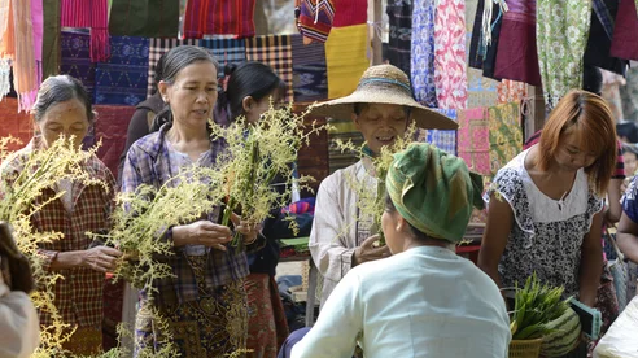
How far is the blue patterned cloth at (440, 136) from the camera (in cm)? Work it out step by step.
Endpoints: (447, 109), (448, 153)
True size ≈ 34.9 cm
Size in the image = √((448 − 447)² + (153 − 109)²) = 44 px
Focal length ≈ 940 px
Depth = focal length × true size / size in the image = 940 × 34.9 / 44 = 745.6 cm
